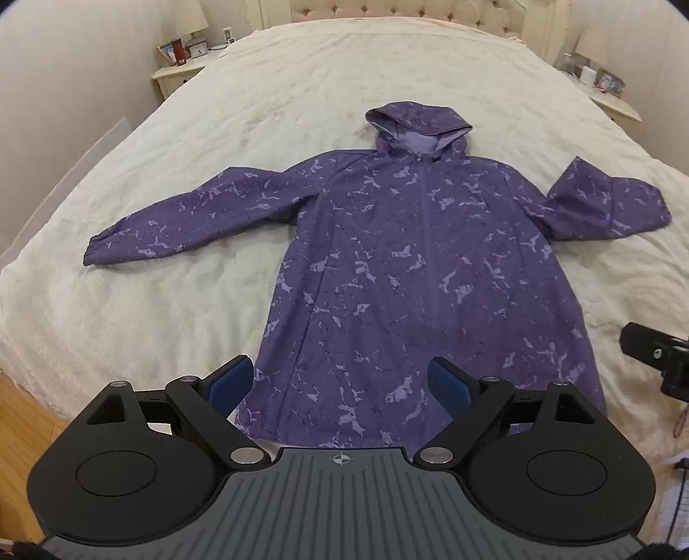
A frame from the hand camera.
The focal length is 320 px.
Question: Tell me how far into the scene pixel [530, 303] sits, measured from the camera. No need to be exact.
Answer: 356 millimetres.

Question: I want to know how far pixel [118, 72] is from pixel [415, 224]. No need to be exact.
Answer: 1819 millimetres.

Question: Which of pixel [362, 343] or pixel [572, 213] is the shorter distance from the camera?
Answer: Pixel [362, 343].

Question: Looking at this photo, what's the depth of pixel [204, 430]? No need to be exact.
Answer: 68 millimetres.

